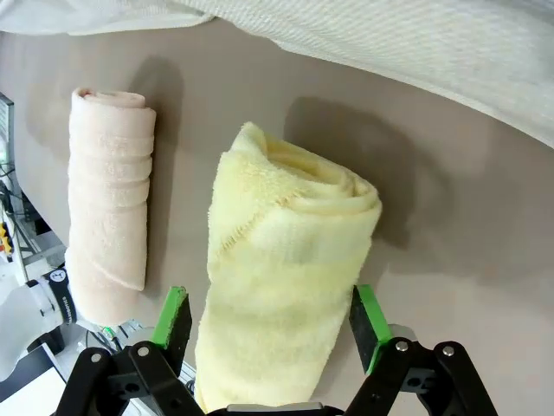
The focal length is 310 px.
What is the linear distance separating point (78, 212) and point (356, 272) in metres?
0.21

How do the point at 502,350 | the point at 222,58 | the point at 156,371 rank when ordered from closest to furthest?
1. the point at 156,371
2. the point at 502,350
3. the point at 222,58

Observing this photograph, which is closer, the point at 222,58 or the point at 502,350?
the point at 502,350

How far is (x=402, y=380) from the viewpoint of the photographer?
0.270ft

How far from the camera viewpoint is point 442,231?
0.15 meters

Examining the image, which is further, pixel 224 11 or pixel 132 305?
pixel 132 305

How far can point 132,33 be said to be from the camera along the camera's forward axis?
23.1 centimetres

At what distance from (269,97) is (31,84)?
1.669 feet

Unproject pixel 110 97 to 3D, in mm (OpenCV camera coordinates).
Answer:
(-124, -86, 197)

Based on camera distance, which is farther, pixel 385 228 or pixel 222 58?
pixel 222 58

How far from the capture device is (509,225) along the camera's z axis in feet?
0.43

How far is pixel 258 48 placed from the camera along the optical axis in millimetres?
177

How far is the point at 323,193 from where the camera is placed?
12.3cm

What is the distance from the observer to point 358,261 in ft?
0.45

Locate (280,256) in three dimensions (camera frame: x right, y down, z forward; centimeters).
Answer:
(0.1, 1.6, 12.1)

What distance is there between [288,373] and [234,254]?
0.08 metres

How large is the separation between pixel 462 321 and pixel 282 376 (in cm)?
10.9

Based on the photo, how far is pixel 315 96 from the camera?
0.17 metres

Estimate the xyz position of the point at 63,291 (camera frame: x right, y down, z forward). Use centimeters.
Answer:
(-45.7, 16.6, 54.1)

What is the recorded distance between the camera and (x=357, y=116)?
6.27 inches

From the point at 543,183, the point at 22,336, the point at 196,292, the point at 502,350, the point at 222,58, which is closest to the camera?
the point at 543,183

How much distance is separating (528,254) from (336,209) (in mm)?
113

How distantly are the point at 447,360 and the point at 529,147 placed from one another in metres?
0.11
